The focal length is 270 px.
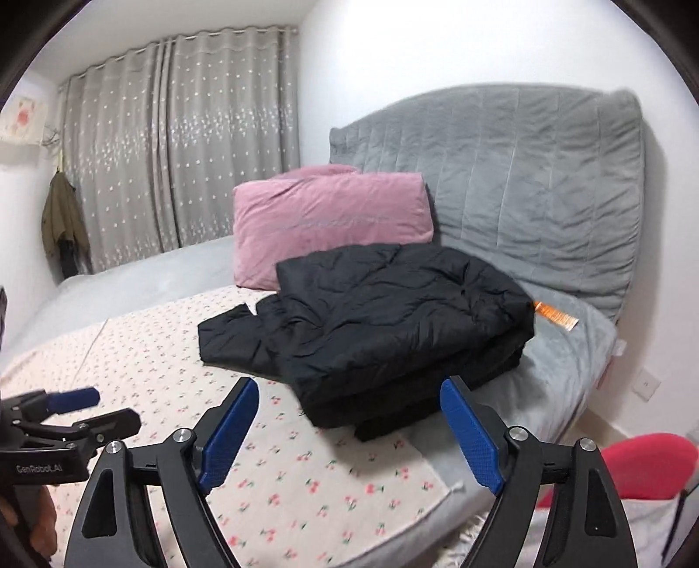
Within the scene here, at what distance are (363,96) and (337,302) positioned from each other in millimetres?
1663

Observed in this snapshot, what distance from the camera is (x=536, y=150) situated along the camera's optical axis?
0.544 meters

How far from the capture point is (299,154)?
2411mm

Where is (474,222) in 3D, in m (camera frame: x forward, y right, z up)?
(0.782, 0.402, 0.278)

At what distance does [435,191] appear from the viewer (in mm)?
917

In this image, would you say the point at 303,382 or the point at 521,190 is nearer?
the point at 303,382

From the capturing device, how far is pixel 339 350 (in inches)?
8.82

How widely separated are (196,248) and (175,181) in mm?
1204

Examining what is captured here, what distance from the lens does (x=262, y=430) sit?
30.4 centimetres

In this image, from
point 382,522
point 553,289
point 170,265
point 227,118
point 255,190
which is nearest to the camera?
point 382,522

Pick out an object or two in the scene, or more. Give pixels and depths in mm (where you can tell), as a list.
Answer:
- grey blanket (568, 375): 322 mm
- red seat (646, 458)
- orange tag (555, 315): 447 mm

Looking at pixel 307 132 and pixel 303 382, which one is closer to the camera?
pixel 303 382

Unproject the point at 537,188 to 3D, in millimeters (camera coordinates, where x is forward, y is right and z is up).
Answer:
(570, 522, 336)

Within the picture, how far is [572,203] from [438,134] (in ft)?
1.989

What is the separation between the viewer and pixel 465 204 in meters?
0.806

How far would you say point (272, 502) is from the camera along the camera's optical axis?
0.695ft

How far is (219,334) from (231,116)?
2551mm

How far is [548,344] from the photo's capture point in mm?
385
